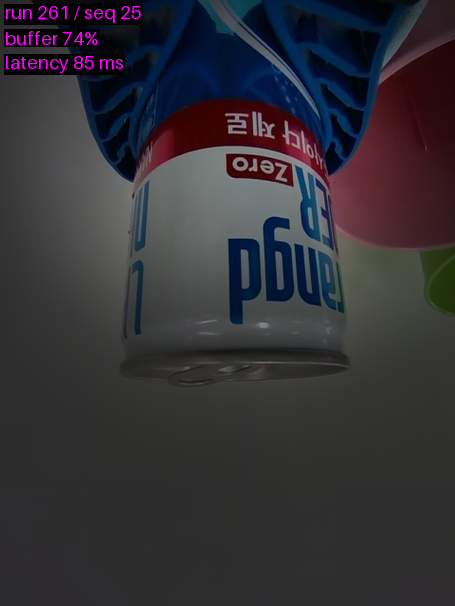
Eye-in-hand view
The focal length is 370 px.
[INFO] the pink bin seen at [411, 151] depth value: 329 millimeters
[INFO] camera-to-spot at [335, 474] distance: 311 millimeters
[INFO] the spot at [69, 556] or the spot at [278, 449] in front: the spot at [69, 556]
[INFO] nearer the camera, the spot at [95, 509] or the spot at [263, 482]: the spot at [95, 509]
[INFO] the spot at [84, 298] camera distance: 260 millimeters
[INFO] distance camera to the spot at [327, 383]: 339 millimeters
